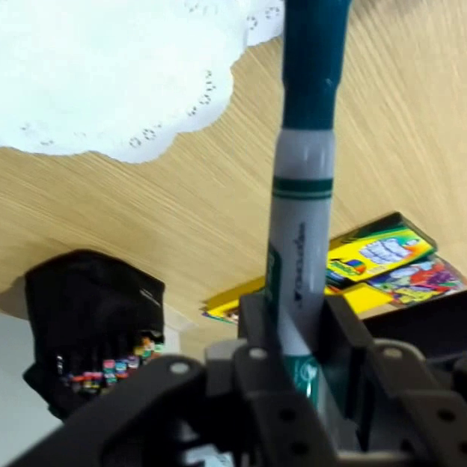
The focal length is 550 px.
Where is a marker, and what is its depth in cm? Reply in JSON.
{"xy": [304, 234], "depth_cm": 15.5}
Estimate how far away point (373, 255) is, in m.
0.863
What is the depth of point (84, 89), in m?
0.466
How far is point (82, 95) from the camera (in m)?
0.473
